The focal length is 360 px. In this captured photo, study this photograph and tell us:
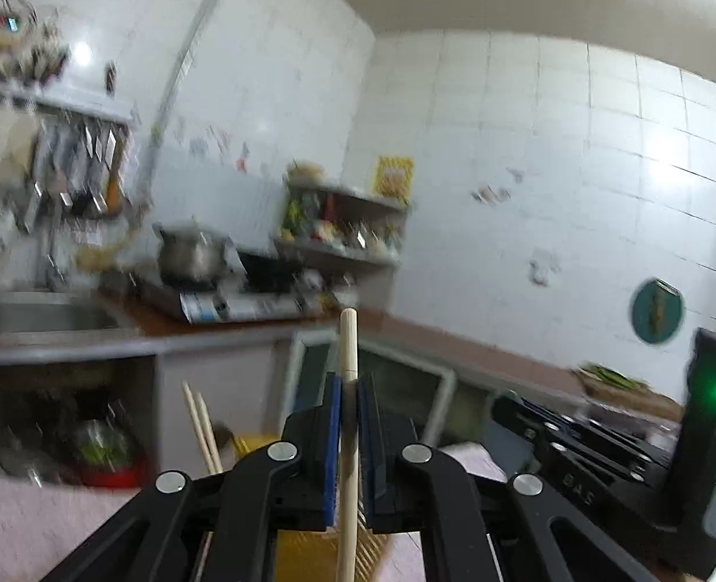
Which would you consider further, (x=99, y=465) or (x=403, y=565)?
(x=99, y=465)

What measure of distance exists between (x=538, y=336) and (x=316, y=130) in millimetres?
1742

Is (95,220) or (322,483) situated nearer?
(322,483)

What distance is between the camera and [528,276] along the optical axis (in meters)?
1.774

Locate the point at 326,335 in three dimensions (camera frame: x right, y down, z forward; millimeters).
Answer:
(-136, 193, 1551)

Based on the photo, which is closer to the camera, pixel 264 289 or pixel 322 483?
pixel 322 483

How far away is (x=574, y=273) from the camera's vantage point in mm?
1647

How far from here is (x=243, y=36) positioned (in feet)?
4.433

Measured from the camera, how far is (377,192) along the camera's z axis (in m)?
2.217

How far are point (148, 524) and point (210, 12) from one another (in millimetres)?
1795

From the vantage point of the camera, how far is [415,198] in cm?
209.0

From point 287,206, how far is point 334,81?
90.4 centimetres

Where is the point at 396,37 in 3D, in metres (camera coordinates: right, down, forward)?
(0.294, -1.861, 2.151)

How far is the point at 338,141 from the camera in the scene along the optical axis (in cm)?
222.5

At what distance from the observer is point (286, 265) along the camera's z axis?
1.493 m

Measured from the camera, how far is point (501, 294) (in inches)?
72.56

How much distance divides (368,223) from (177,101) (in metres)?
1.286

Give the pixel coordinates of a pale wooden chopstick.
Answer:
[346,483]

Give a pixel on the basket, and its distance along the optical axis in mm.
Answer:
(308, 576), 232 mm
